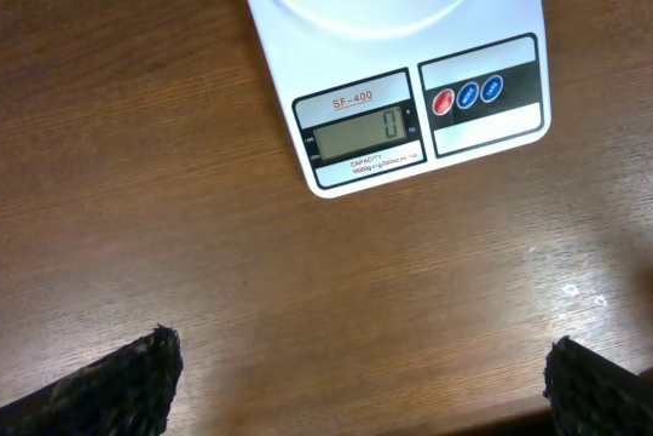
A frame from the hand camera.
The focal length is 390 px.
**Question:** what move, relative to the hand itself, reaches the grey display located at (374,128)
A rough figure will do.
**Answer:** right 0.00 m, up 0.02 m and forward 0.16 m

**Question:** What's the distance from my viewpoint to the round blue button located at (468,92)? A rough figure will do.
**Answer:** 0.23 m

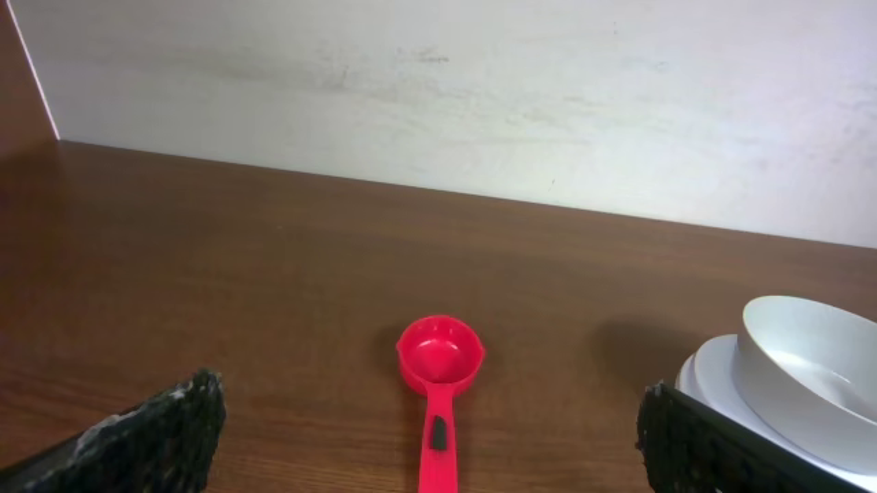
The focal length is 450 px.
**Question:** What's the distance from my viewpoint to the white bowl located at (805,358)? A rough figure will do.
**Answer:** 0.32 m

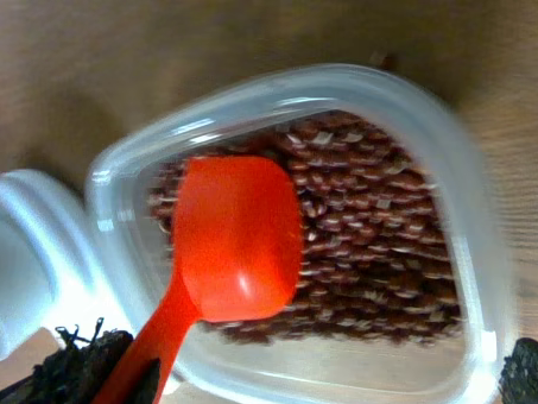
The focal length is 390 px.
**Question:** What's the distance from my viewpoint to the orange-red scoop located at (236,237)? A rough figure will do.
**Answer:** 0.12 m

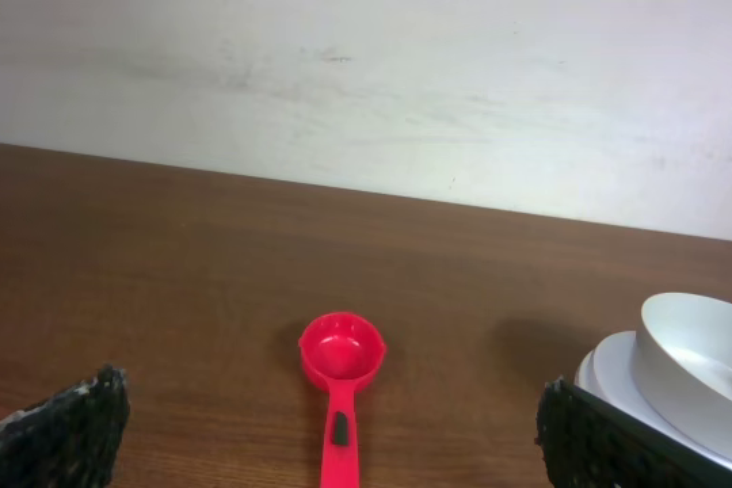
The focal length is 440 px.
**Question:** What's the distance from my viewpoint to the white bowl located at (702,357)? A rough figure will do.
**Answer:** 0.32 m

